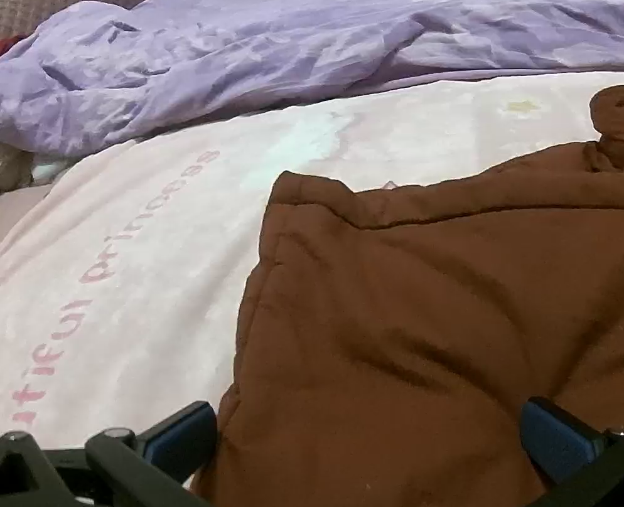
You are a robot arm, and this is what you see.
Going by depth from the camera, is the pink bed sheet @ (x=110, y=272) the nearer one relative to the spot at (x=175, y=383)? No
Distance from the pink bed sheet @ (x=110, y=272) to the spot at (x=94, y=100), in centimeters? Around 44.5 centimeters
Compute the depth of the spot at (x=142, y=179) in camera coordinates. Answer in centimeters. Around 49.6 centimeters
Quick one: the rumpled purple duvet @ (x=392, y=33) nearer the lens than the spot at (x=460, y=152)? No
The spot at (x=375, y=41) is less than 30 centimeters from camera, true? No
